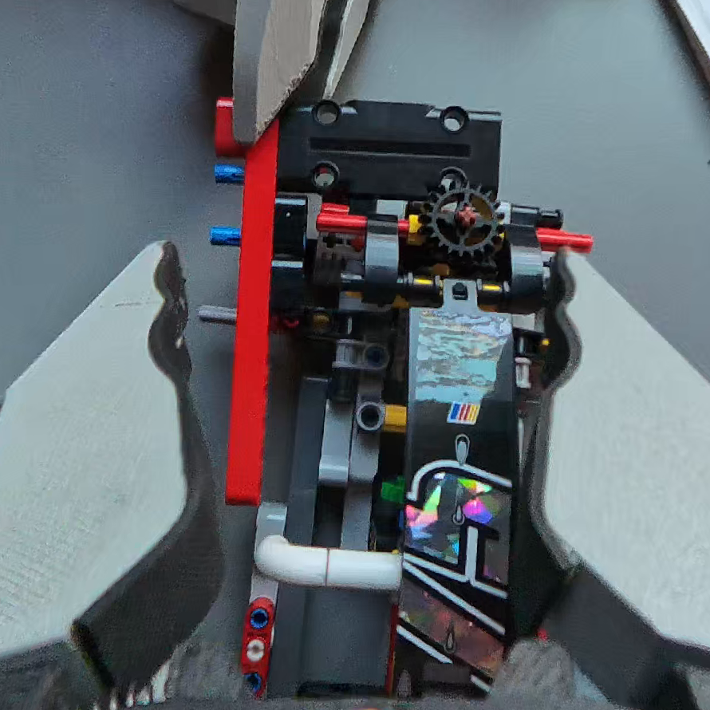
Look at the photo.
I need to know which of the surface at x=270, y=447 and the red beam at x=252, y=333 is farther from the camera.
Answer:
the surface at x=270, y=447
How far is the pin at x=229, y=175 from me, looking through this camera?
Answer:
0.162 m
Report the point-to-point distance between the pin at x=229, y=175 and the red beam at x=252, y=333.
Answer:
0.041 m
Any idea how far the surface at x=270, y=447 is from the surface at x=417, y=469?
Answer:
0.074 m
